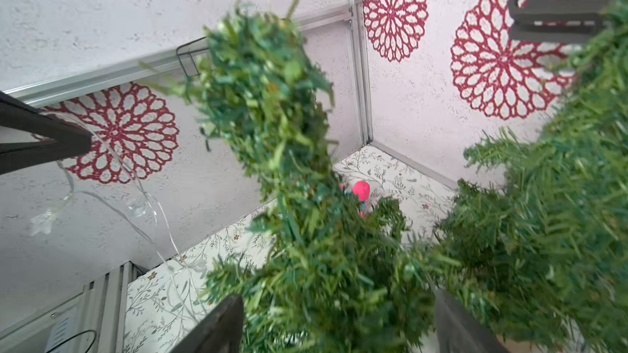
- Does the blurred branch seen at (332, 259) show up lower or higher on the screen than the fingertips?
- Higher.
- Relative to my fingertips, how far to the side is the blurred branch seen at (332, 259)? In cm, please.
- Left by 0.4 cm.
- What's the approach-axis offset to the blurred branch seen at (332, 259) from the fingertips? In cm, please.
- 2.4 cm.
